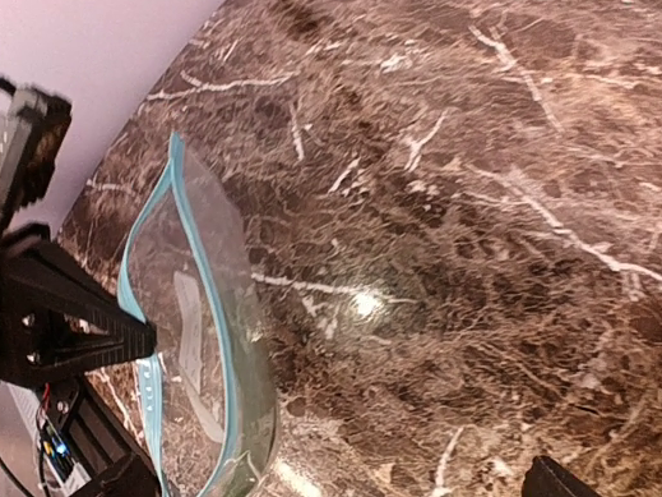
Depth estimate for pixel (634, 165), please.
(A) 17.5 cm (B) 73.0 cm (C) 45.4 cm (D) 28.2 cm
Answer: D
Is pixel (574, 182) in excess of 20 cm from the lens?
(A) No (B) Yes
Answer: B
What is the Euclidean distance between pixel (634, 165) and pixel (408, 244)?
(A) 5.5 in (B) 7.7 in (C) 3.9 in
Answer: B
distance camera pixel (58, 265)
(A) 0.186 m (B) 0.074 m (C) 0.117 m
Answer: A
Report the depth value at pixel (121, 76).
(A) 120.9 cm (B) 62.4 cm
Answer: B
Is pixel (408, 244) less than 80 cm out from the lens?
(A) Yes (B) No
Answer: A
